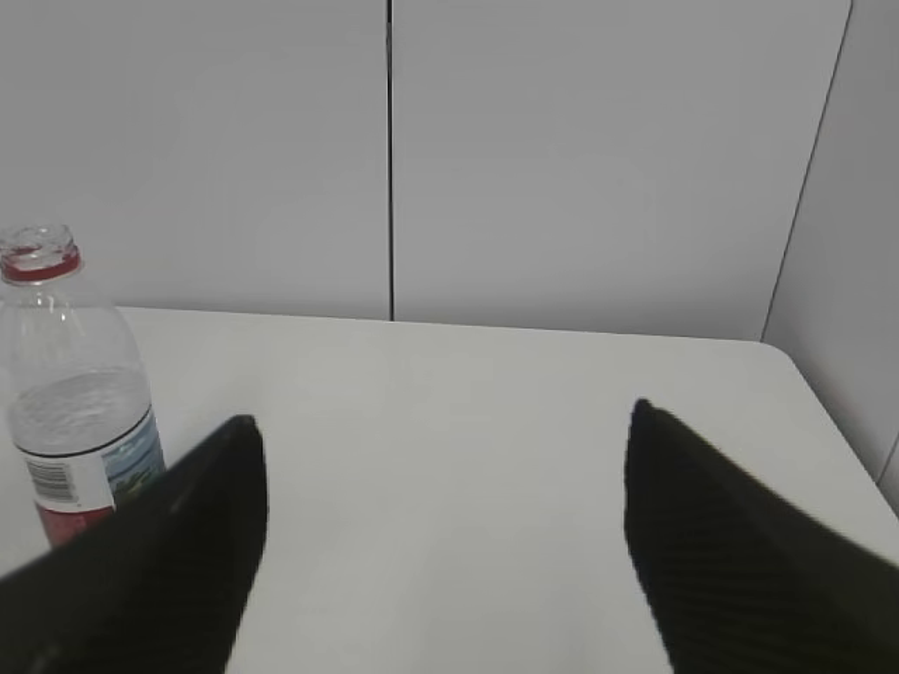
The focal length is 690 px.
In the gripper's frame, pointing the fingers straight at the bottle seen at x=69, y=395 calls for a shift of 17.5 centimeters left and 9.9 centimeters down.
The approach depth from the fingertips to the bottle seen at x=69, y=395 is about 18.9 centimeters.
